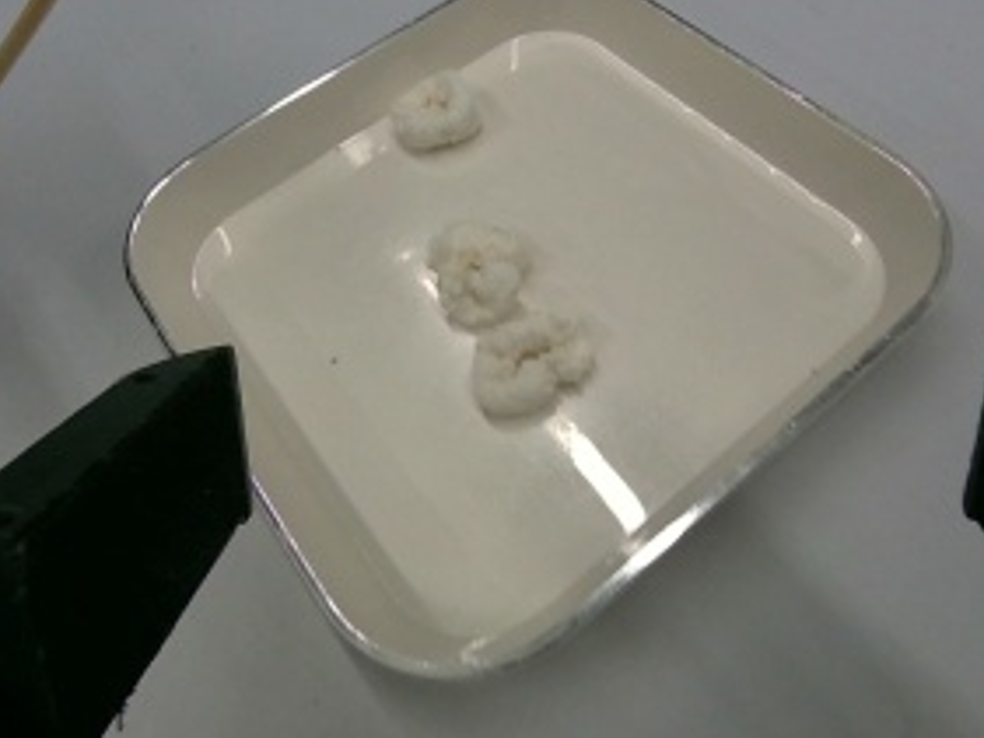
Prompt: Grasp planning: width of the white puff @ [435, 113] in inches?
Response: 0.9 inches.

Prompt: Depth reading at the white puff @ [435, 113] in inches?
Response: 8.0 inches.

Prompt: camera to the shallow white tray distance pls
In inches, please.
Response: 7.2 inches.

